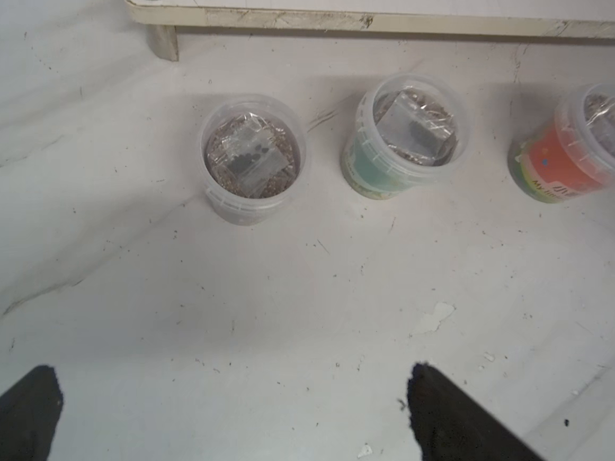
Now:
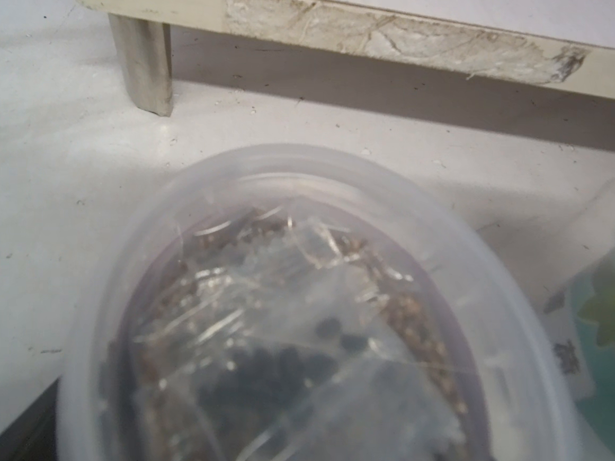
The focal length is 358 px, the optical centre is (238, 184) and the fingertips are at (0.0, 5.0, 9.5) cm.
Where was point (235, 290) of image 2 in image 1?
[232, 141]
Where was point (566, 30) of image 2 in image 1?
[367, 1]
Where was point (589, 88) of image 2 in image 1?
[380, 29]
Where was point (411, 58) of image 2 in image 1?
[297, 26]
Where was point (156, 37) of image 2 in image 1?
[169, 25]
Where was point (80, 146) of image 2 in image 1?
[137, 88]
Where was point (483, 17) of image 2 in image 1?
[326, 3]
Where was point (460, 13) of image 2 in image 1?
[316, 2]
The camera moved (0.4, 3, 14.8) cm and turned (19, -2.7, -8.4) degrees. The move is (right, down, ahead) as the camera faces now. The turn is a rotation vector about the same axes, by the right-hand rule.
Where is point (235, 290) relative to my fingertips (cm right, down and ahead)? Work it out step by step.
Same point in image 1: (232, 141)
Lens distortion: small, but non-square pixels can throw off triangulation
Depth: about 6.1 cm
Right of the camera = (x - centre x) * depth / focal length = (235 - 238) * 6.1 / 358 = -0.1 cm
Down from the camera = (y - centre y) * depth / focal length = (290 - 184) * 6.1 / 358 = 1.8 cm
Offset = (right, down, depth) - fingertips = (-0.1, 1.8, 6.1) - (0.0, 5.0, 9.5) = (-0.1, -3.2, -3.4) cm
Is that point where the fingertips would close? no
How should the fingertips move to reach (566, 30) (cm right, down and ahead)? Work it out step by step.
Same point in image 1: (367, 1)
Lens distortion: small
Corrected for the turn = (367, 1) rotated by (-19, 2.7, 8.4) degrees = (388, 150)
Shift in x = 388 - 566 = -178 px
Pixels from centre = 388 - 238 = 150 px
Depth = (focal length * move right - pixels from centre * move ahead) / shift = (358 * 0.4 - 150 * 14.8) / (-178) = (143.2 - 2220) / (-178) = -2076.8 / (-178) = 11.7 cm
Right of the camera: about 10.8 cm
Down from the camera: about -4.7 cm
Offset = (right, down, depth) - fingertips = (10.8, -4.7, 11.7) - (0.0, 5.0, 9.5) = (10.8, -9.7, 2.2) cm
Is that point where the fingertips would close? no
